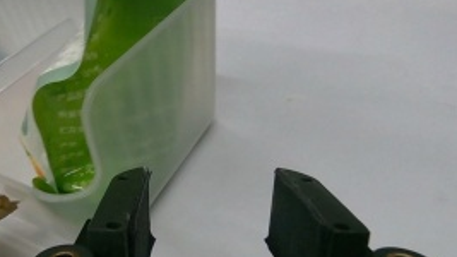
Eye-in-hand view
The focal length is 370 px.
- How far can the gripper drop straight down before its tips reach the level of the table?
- 70 millimetres
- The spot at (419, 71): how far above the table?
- 0 millimetres
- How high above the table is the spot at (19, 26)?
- 48 millimetres
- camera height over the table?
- 157 millimetres
